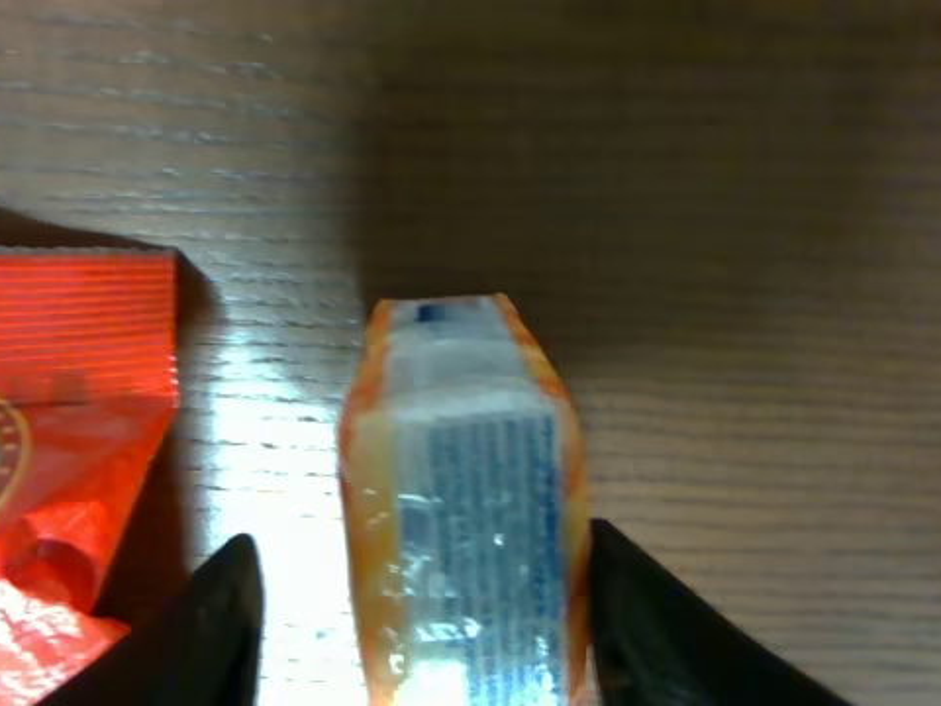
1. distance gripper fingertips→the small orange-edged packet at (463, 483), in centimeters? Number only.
3.1
